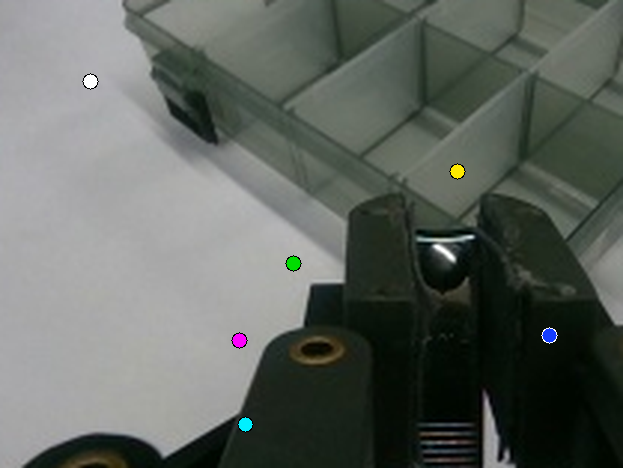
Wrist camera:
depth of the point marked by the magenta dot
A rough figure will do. 207mm
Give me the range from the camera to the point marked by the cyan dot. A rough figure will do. 63mm
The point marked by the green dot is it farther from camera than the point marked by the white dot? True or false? false
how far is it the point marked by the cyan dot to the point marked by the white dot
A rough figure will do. 273mm
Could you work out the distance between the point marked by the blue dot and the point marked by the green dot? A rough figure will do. 151mm
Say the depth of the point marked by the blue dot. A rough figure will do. 75mm
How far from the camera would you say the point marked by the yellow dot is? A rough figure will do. 200mm
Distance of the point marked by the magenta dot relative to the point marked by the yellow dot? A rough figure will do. 87mm
